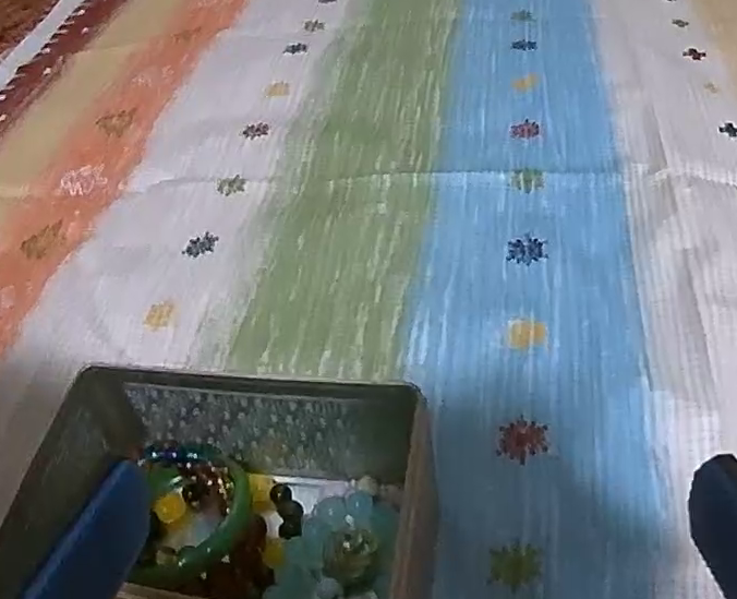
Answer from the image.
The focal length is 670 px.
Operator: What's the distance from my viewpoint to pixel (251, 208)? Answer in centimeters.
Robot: 41.7
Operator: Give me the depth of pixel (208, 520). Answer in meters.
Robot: 0.275
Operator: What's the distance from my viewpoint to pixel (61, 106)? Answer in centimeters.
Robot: 56.8
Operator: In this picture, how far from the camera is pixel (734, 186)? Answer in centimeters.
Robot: 36.6
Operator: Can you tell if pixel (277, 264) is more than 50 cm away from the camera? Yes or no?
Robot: no
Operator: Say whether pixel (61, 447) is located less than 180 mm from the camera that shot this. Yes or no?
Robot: no
